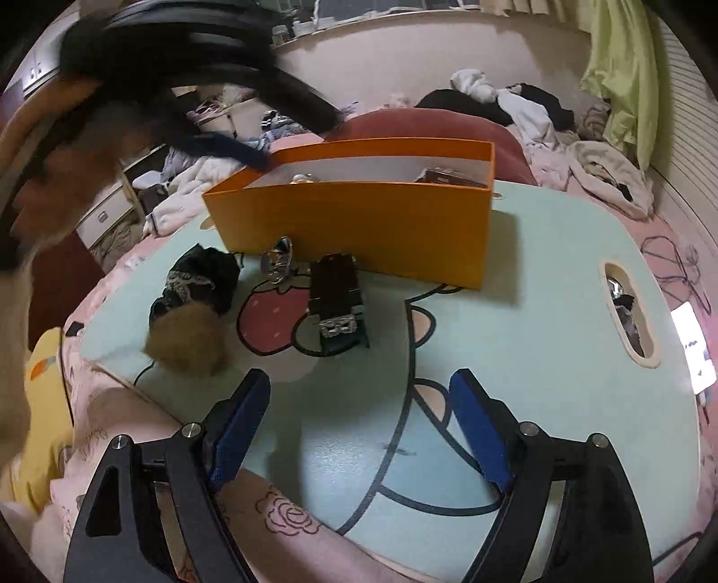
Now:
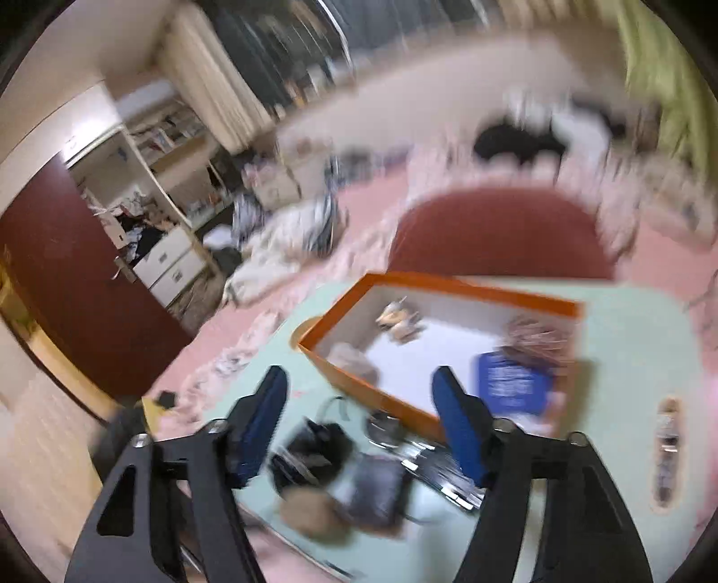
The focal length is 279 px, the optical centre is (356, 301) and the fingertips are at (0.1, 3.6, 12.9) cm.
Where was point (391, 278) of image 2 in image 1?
[305, 148]
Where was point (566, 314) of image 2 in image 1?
[481, 159]
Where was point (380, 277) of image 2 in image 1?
[294, 150]
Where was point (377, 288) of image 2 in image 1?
[289, 164]
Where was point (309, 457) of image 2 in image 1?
[194, 277]
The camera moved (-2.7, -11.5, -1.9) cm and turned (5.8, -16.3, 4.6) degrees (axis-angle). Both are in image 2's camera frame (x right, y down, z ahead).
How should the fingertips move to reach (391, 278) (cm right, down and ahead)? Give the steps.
In image 1: (305, 148)
Lens distortion: too large to triangulate
Depth by eye ≈ 31.6 cm
Right of the camera = (x − centre x) × depth / focal length = (391 − 356) × 31.6 / 279 = 4.0 cm
Down from the camera = (y − centre y) × depth / focal length = (278 − 301) × 31.6 / 279 = -2.6 cm
From the fingertips = (right, down, depth) − fingertips = (4.0, -2.6, 31.6) − (0.1, 3.6, 12.9) = (3.9, -6.2, 18.7) cm
Between the fingers? no
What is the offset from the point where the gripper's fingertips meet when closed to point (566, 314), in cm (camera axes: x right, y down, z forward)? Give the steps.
In image 1: (481, 159)
Lens distortion: too large to triangulate
Depth by eye ≈ 18.3 cm
Right of the camera ≈ 17.5 cm
Down from the camera ≈ 1.0 cm
From the fingertips = (right, down, depth) − fingertips = (17.5, 1.0, 18.3) − (0.1, 3.6, 12.9) = (17.4, -2.6, 5.4) cm
Between the fingers? no
